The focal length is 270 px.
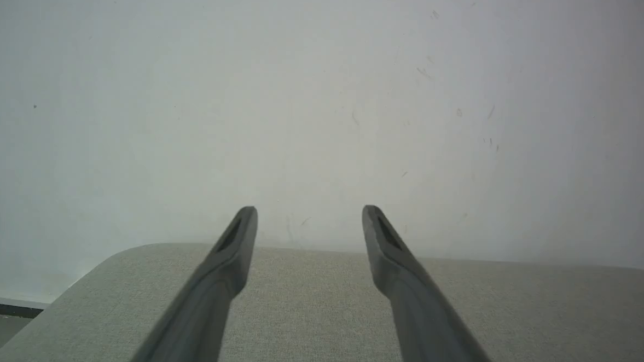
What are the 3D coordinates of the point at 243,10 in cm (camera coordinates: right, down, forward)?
(-13.9, -29.8, 45.8)

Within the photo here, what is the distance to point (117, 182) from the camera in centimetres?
57.1

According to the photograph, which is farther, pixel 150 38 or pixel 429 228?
pixel 429 228

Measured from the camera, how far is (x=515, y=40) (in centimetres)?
47.0

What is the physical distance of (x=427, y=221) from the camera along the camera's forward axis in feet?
1.966

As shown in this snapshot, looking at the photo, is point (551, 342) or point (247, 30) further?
point (247, 30)

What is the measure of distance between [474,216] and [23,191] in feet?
3.366

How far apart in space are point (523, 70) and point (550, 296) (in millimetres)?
390

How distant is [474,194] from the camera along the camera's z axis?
0.576 m

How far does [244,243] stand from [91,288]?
427mm

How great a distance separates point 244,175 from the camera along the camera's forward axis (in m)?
0.563

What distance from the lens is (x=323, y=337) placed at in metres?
0.291

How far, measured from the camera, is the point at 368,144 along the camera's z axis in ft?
1.767

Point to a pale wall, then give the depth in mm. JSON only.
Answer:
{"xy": [321, 93], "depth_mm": 505}

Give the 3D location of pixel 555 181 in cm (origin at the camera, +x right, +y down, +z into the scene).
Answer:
(49.8, 0.1, 56.5)

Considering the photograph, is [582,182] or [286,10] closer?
[286,10]

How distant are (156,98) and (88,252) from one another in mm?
438

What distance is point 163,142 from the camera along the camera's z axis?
21.23 inches
